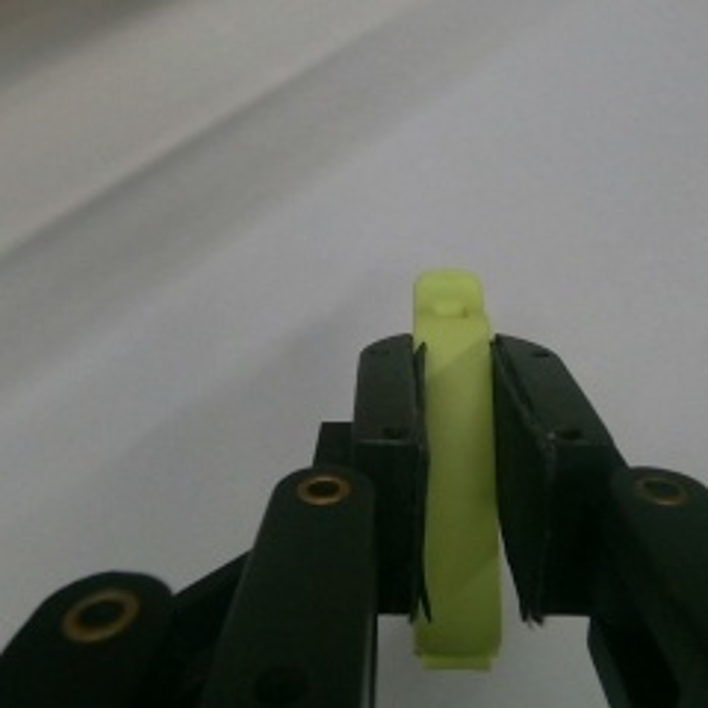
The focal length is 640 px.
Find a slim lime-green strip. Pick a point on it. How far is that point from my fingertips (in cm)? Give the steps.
Where the fingertips would meet: at (442, 396), depth ≈ 11.4 cm
Slim lime-green strip: at (458, 641), depth ≈ 8.1 cm
Ahead = object depth − fingertip depth = 8.1 − 11.4 = -3.3 cm
Right of the fingertips ≈ -0.1 cm
Down from the fingertips ≈ 2.9 cm
Straight-line distance = √(ahead² + right² + down²) = √((-3.3)² + (-0.1)² + 2.9²) = 4.4 cm
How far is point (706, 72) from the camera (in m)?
0.21
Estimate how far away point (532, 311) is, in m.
0.16
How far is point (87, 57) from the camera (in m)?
0.19
